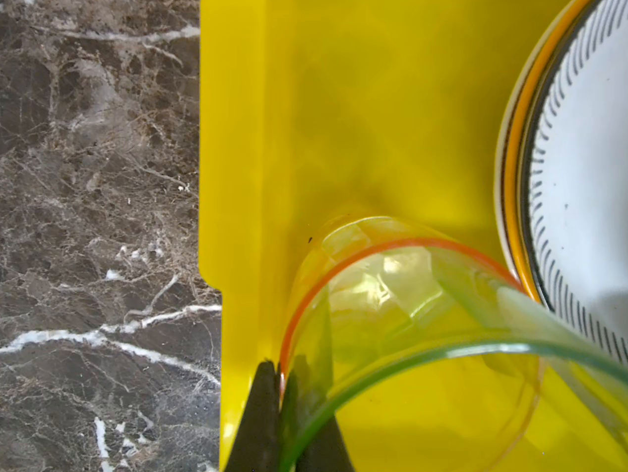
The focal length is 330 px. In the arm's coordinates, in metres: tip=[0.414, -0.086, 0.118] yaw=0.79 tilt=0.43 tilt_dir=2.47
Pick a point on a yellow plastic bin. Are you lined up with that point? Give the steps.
Yellow plastic bin: at (251, 102)
Where the gripper would land: (290, 277)
Gap right in the image ≈ -0.010 m
Gap up in the image ≈ 0.076 m
Image right, in the arm's axes = (cos(yaw), sin(yaw)) = (cos(0.79), sin(0.79)) = (0.704, 0.710)
Image up, in the arm's axes = (-sin(yaw), cos(yaw)) = (-0.710, 0.704)
Move = gap right × image right + gap up × image up = -0.010 × (0.704, 0.710) + 0.076 × (-0.710, 0.704) = (-0.061, 0.046) m
New position = tip + move = (0.414, -0.086) + (-0.061, 0.046) = (0.353, -0.040) m
Distance to move = √((-0.061)² + 0.046²) = 0.076 m
Lined up (within 0.02 m)? 0.076 ≥ 0.02, so no
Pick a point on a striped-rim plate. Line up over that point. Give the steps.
Striped-rim plate: at (616, 102)
Where the gripper would land: (290, 277)
Gap right in the image ≈ 0.150 m
Gap up in the image ≈ 0.087 m
Image right, in the arm's axes = (cos(yaw), sin(yaw)) = (cos(0.79), sin(0.79)) = (0.704, 0.710)
Image up, in the arm's axes = (-sin(yaw), cos(yaw)) = (-0.710, 0.704)
Move = gap right × image right + gap up × image up = 0.150 × (0.704, 0.710) + 0.087 × (-0.710, 0.704) = (0.044, 0.168) m
New position = tip + move = (0.414, -0.086) + (0.044, 0.168) = (0.458, 0.082) m
Distance to move = √(0.044² + 0.168²) = 0.174 m
Lined up before moving (within 0.02 m)? 0.174 ≥ 0.02, so no
